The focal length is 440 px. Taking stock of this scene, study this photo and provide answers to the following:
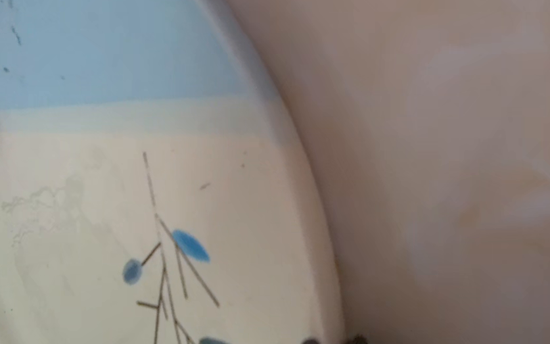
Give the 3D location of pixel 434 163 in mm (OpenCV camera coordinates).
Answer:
(30, -2, 80)

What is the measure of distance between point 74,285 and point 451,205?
14.7cm

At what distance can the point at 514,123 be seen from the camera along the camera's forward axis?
6.9cm

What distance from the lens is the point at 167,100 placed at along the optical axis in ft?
0.381

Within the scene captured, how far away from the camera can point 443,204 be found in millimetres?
82

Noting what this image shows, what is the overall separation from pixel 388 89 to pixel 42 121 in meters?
0.127

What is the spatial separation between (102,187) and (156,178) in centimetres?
2.8

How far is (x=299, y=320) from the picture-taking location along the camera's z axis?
0.357ft

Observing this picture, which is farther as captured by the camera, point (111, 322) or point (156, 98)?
point (111, 322)

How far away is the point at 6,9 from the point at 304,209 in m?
0.125

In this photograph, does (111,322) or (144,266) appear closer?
(144,266)

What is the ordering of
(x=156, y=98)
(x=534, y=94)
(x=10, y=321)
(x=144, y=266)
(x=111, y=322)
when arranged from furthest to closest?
(x=10, y=321) > (x=111, y=322) > (x=144, y=266) > (x=156, y=98) > (x=534, y=94)

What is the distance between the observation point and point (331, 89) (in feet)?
0.295

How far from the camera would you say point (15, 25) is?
15.4cm

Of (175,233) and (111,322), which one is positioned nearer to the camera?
(175,233)

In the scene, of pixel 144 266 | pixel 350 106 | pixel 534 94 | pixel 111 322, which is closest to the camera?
pixel 534 94

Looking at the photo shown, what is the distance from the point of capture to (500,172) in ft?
0.240

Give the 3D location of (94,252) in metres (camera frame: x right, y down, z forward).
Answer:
(-0.060, 0.024, 0.162)

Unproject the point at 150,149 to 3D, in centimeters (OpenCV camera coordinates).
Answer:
(-3.3, -0.6, 12.6)

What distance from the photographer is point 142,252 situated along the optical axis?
5.64 inches

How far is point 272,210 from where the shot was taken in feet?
0.344

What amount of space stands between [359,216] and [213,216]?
41 millimetres
